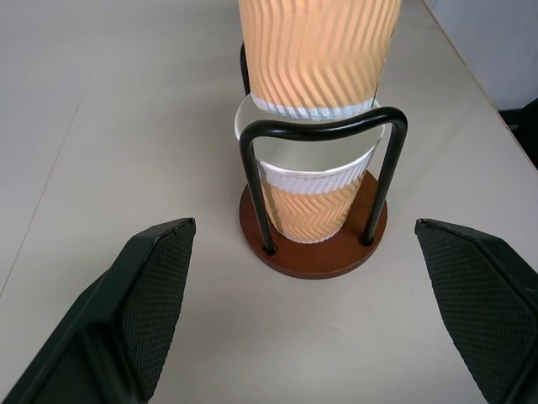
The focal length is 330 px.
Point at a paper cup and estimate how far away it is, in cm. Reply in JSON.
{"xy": [316, 52], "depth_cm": 11.2}
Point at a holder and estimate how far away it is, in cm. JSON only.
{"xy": [329, 258], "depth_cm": 21.4}
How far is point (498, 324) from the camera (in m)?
0.068
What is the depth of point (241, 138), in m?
0.133
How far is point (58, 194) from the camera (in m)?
0.276
